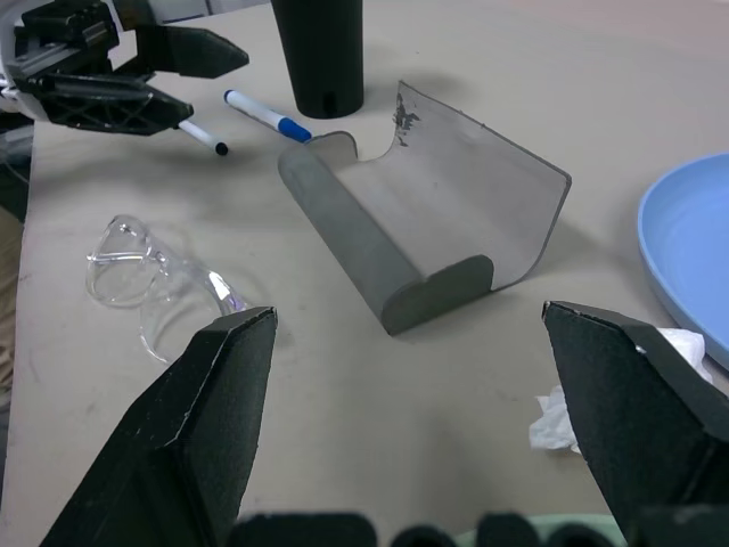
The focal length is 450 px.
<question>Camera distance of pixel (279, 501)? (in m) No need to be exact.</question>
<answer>Roughly 0.13 m.</answer>
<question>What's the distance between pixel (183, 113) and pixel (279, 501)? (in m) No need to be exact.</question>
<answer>About 0.21 m, straight-line.</answer>
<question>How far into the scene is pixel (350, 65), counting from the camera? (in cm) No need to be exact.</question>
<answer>Somewhere near 30 cm.</answer>
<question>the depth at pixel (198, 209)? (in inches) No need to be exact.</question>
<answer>Around 10 in.</answer>
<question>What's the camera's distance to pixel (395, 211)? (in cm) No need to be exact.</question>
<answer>That's 24 cm.</answer>
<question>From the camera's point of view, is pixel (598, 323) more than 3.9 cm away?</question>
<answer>Yes.</answer>
